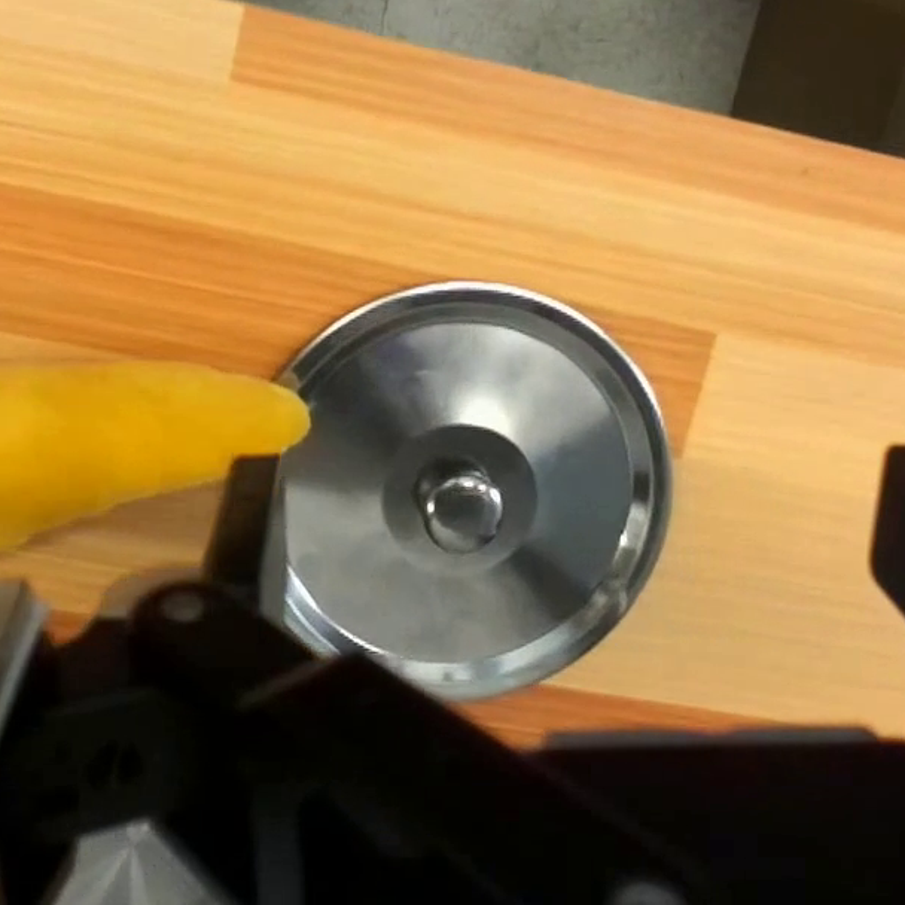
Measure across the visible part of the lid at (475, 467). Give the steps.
Real size ~ 9.9 cm
Edge pixels: (475, 283), (475, 698)
Size in the image = 698 - 283 = 415 px
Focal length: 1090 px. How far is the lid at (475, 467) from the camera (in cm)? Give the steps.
Distance = focal length * real size / size in the image = 1090 * 9.9 / 415 = 26.0 cm
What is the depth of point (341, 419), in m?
0.24
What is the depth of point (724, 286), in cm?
25.2
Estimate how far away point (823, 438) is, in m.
0.26
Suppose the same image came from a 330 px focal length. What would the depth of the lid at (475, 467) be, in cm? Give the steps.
Distance = focal length * real size / size in the image = 330 * 9.9 / 415 = 7.9 cm
